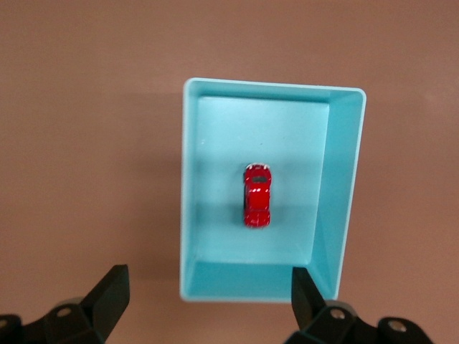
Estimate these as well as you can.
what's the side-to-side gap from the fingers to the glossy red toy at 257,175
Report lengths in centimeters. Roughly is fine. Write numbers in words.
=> six centimetres right
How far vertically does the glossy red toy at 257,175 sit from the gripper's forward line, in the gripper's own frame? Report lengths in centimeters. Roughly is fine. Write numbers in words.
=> two centimetres up
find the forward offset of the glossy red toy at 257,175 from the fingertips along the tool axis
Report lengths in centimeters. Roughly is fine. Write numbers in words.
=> twenty-nine centimetres
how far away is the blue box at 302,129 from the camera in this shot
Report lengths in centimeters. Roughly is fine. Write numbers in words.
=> forty-seven centimetres
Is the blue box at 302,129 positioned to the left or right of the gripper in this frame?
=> right
